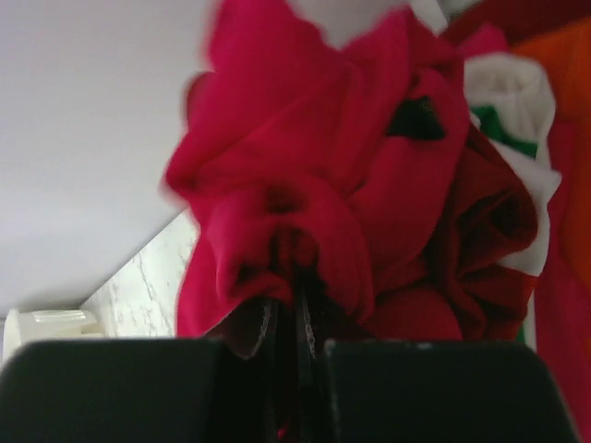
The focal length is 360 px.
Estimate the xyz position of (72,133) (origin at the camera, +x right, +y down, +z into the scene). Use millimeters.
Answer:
(-206, -83, 333)

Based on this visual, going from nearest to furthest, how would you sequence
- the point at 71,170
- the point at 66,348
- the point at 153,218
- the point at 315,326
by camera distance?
the point at 66,348 → the point at 315,326 → the point at 71,170 → the point at 153,218

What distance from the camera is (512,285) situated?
15.4 cm

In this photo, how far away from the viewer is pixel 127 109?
321 mm

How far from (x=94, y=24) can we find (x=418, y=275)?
0.842 feet

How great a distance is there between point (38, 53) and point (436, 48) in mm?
261

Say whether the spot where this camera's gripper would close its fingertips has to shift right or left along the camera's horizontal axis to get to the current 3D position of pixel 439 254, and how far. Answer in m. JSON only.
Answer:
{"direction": "right", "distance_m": 0.056}

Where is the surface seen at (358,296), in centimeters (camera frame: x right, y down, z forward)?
(1.9, 2.2, 10.8)

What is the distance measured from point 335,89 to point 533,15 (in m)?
0.187

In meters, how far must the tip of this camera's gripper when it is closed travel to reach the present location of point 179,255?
0.452

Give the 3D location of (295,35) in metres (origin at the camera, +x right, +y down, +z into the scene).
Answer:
(0.000, -0.063, 0.121)

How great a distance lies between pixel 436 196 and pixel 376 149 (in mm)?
26

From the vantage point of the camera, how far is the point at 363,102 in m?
0.123

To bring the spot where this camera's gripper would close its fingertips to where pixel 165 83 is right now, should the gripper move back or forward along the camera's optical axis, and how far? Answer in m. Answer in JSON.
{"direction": "forward", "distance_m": 0.154}

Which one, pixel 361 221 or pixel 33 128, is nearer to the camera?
pixel 361 221

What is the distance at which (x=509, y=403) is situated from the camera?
3.0 centimetres

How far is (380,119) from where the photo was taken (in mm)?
122

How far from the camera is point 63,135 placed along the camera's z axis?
13.05 inches

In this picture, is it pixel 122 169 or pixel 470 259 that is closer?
pixel 470 259

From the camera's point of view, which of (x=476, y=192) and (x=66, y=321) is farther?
(x=66, y=321)

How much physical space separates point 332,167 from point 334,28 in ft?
0.722

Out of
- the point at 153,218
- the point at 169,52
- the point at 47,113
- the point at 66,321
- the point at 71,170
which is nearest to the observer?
the point at 169,52

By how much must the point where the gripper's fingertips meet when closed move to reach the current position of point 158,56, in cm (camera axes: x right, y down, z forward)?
(-10.2, -14.8, 12.7)

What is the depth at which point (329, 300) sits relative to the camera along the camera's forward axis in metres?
0.102

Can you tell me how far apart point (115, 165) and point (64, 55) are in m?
0.160

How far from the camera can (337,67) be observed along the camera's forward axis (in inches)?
4.81

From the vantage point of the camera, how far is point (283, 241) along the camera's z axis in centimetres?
10.9
